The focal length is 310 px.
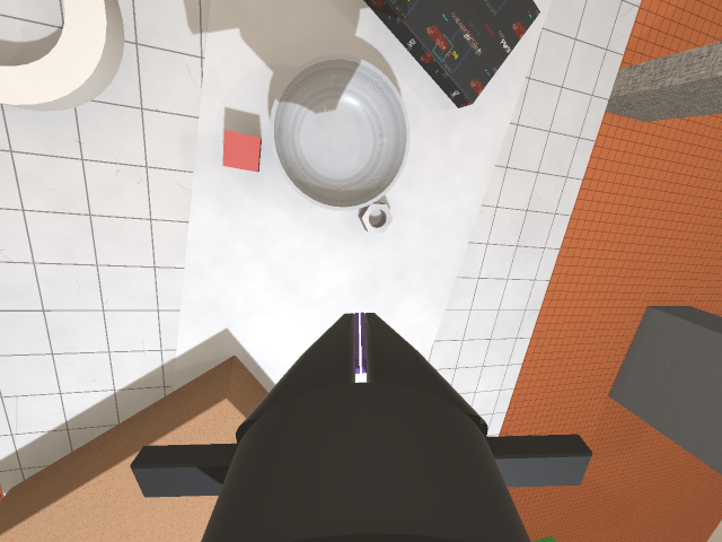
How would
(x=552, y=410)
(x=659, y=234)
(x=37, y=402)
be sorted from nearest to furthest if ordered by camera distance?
(x=37, y=402), (x=659, y=234), (x=552, y=410)

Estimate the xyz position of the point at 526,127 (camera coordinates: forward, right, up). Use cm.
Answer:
(29.9, 16.2, 14.1)

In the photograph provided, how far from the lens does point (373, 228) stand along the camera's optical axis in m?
0.277

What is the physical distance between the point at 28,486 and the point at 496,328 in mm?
484

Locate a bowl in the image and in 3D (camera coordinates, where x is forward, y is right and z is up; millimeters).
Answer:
(340, 132), at (252, -17, 114)

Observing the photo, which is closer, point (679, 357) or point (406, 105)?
point (406, 105)

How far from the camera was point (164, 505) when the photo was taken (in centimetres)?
25.7

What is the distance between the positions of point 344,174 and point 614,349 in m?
2.194

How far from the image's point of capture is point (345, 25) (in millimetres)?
233

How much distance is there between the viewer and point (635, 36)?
1.185m

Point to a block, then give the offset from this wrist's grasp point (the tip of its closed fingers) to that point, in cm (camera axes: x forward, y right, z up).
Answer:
(241, 151), offset (7.9, -8.5, 10.8)

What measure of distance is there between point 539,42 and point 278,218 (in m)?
0.284

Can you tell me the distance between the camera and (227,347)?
0.954ft

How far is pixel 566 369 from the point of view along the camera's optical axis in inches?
68.03

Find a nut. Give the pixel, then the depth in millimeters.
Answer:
(381, 223), 284 millimeters

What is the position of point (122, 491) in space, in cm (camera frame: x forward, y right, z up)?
(24.2, -18.9, -17.5)

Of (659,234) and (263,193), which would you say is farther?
(659,234)

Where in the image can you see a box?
(105,480)

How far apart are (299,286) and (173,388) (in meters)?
0.154

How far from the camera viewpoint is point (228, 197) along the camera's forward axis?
25.0 centimetres

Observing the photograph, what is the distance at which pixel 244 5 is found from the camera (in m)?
0.213
